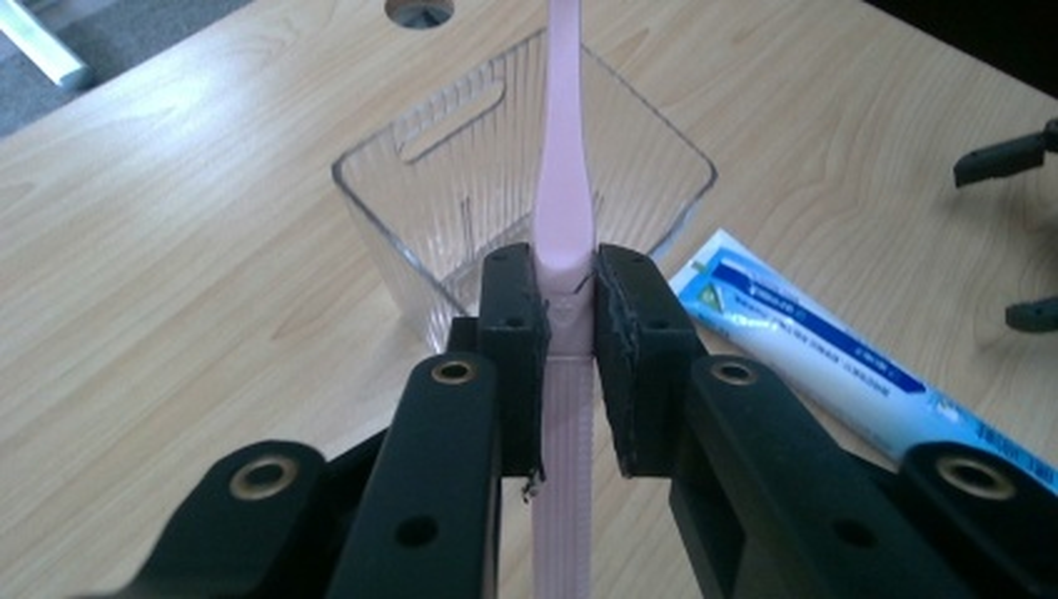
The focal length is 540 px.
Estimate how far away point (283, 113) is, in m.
0.33
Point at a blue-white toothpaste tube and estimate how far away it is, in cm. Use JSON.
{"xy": [732, 293], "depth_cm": 28.2}
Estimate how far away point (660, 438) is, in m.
0.08
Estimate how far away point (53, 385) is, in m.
0.25
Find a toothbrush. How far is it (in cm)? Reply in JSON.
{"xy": [562, 213], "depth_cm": 10.4}
